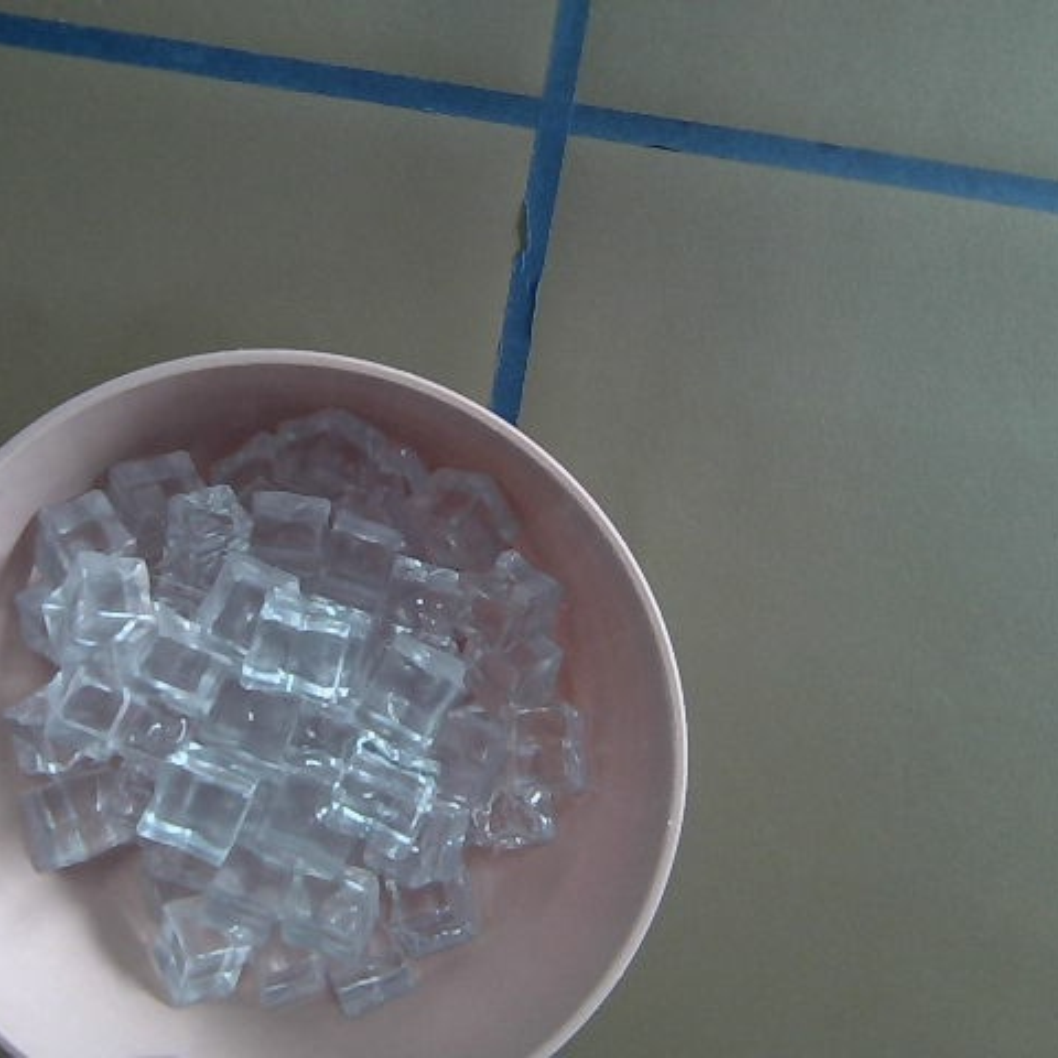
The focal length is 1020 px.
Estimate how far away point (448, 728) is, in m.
0.29
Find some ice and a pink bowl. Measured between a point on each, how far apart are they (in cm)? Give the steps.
Ice: pixel (197, 957), depth ≈ 29.9 cm
Pink bowl: pixel (40, 953), depth ≈ 28.6 cm
Gap across the image ≈ 4.2 cm
Depth gap = 29.9 − 28.6 = 1.3 cm
Distance = √(gap across the image² + depth gap²) = √(4.2² + 1.3²) = 4.4 cm
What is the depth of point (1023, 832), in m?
0.35
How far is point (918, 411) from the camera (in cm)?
34.2
